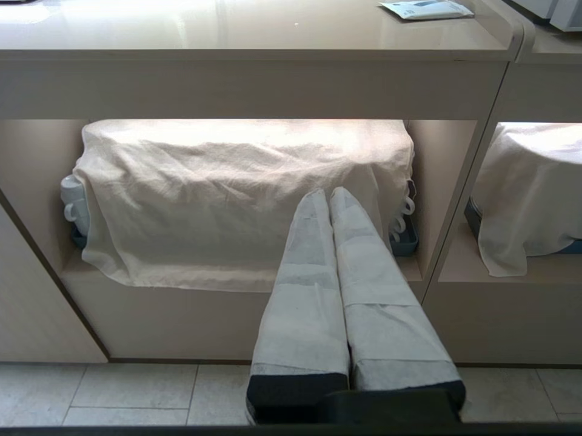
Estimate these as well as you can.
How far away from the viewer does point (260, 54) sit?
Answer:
0.523 meters.
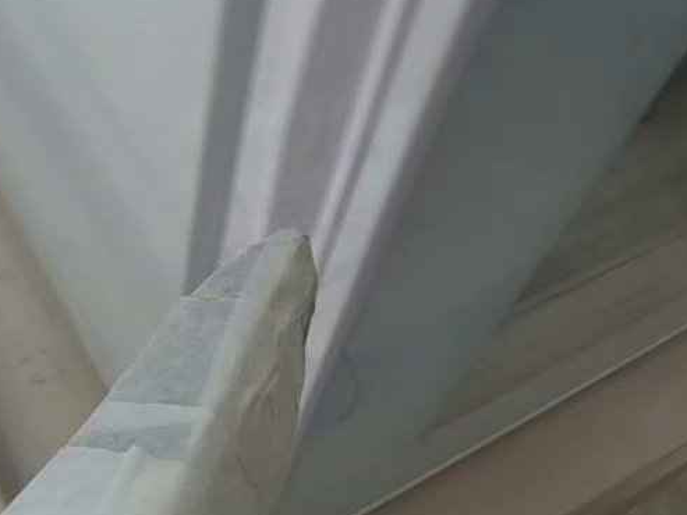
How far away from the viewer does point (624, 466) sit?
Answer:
0.414 meters.
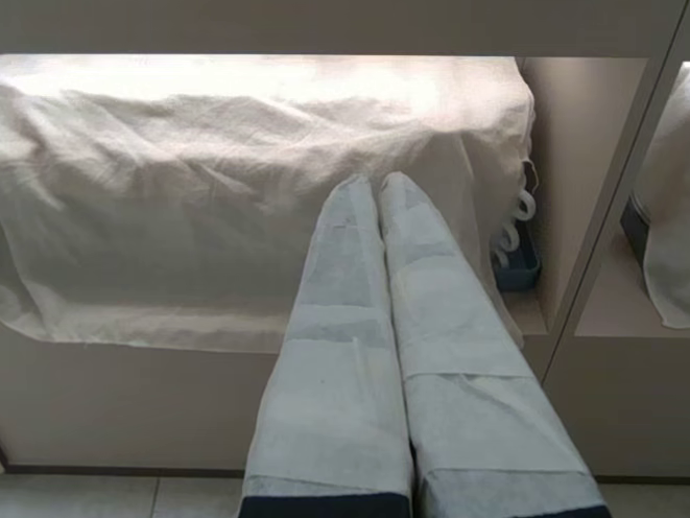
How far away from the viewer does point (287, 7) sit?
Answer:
0.548 meters.
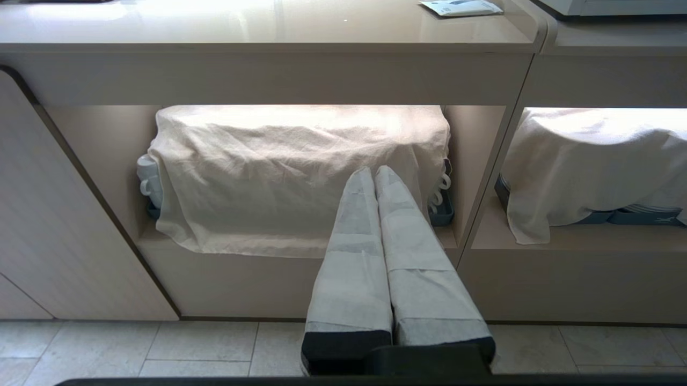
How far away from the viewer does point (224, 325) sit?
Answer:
1.145 meters.
